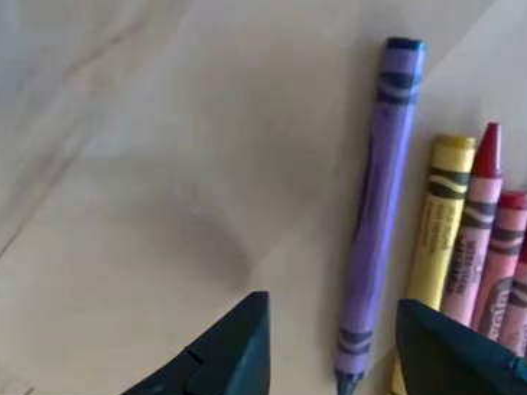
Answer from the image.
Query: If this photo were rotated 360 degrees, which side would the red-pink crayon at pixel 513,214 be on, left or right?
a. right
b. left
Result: a.
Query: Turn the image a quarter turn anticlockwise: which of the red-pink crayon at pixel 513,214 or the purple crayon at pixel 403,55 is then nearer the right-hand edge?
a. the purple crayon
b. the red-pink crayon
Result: b.
